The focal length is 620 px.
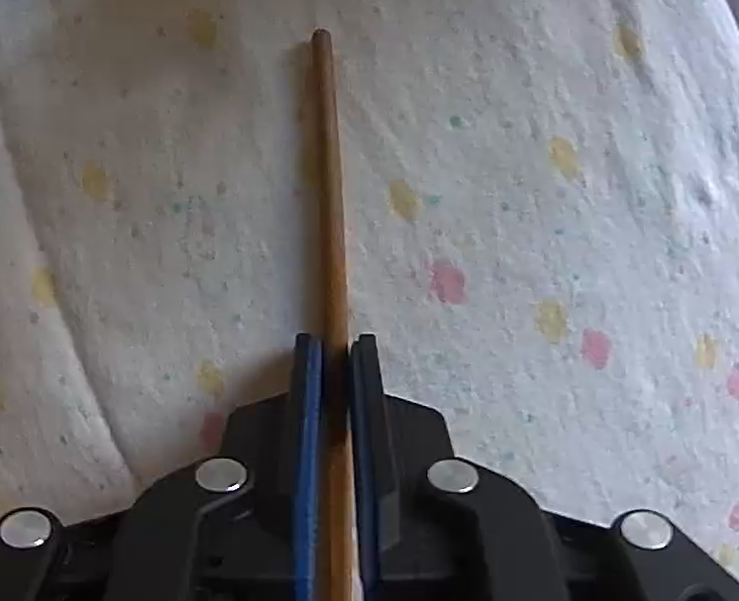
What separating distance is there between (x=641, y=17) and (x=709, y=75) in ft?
0.073

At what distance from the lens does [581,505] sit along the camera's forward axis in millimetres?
141

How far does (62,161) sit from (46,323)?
0.038 m

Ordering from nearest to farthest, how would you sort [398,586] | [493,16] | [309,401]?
1. [398,586]
2. [309,401]
3. [493,16]

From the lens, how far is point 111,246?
0.129 meters

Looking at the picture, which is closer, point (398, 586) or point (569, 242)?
point (398, 586)

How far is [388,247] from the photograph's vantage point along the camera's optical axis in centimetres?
13.1

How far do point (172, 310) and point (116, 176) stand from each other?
3.2 centimetres

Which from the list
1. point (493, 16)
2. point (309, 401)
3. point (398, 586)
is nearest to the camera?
point (398, 586)

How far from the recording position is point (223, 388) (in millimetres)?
134

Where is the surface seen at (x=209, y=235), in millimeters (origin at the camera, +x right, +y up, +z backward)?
(-34, 13, -129)

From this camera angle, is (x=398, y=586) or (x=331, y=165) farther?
(x=331, y=165)

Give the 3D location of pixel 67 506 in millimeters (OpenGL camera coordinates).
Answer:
(-74, -55, -138)

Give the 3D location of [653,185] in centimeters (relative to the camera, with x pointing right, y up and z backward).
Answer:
(6.6, 2.4, -13.1)

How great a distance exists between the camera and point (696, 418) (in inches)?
5.48

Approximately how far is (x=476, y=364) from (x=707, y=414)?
0.064 m

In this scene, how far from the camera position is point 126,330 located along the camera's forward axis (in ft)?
0.432

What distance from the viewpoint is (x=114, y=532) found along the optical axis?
0.076m

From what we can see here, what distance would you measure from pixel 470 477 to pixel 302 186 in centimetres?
7.2

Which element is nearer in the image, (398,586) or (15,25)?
(398,586)

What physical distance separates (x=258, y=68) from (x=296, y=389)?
6.8 centimetres

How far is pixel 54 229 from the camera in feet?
0.420

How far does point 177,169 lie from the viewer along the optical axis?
0.127 meters
